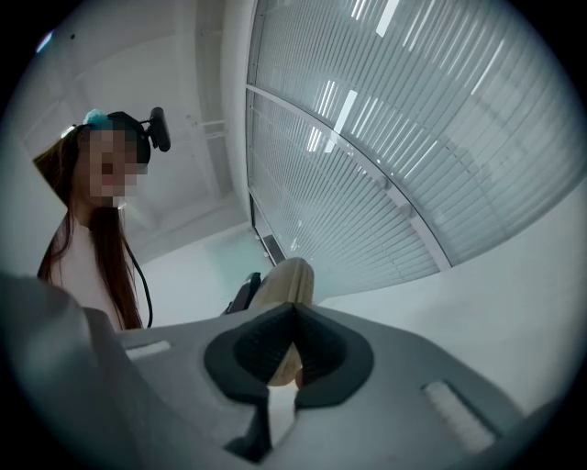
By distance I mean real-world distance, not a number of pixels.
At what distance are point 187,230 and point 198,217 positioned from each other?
0.38 meters

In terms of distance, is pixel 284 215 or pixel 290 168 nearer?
pixel 290 168

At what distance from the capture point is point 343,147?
1.323ft

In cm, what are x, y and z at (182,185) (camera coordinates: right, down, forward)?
(-218.7, -93.7, 220.0)

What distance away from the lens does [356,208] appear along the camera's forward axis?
1.582ft

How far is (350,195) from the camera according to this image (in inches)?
18.88

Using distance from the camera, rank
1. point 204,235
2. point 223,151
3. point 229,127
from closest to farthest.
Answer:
point 229,127
point 223,151
point 204,235

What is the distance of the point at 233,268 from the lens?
2200 millimetres

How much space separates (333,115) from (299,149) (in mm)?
262

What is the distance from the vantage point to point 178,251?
209.9 centimetres

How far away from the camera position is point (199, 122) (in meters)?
1.28

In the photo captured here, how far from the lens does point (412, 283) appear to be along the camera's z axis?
33.8 centimetres

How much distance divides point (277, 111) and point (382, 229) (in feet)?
2.69

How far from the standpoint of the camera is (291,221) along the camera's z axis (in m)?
1.03

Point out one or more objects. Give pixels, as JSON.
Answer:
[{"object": "case", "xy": [286, 280]}]

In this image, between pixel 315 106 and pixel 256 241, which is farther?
pixel 256 241

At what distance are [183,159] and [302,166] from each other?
2.38 m

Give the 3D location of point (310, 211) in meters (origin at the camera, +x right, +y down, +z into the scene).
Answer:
(0.090, -0.123, 0.760)
